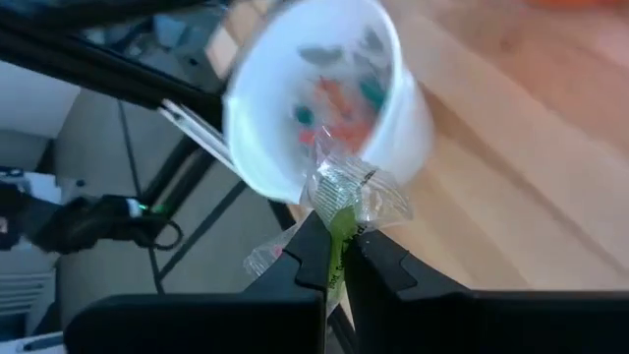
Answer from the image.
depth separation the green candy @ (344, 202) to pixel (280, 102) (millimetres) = 194
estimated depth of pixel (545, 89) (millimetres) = 226
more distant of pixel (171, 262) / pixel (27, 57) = pixel (171, 262)
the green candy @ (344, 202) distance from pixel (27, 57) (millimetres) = 313
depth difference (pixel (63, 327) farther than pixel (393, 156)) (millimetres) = 3060
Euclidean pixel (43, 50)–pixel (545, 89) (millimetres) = 393
